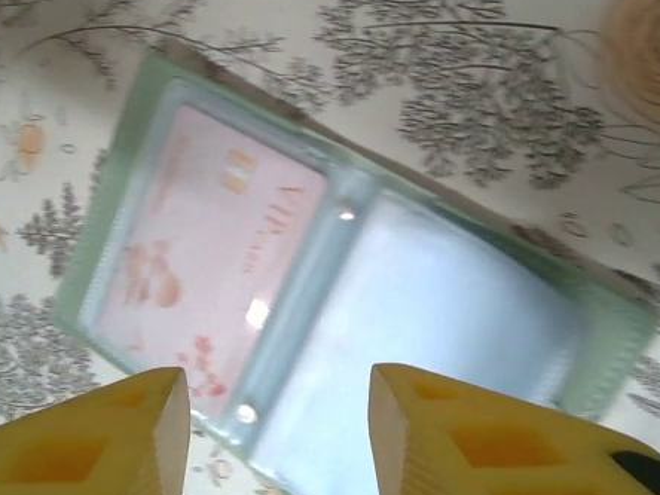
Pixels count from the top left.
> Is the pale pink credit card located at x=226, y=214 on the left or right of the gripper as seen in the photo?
Left for the pale pink credit card located at x=226, y=214.
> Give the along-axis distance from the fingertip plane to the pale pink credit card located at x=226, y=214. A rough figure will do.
About 9 cm along the axis.
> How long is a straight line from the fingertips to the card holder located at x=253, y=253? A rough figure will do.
approx 8 cm
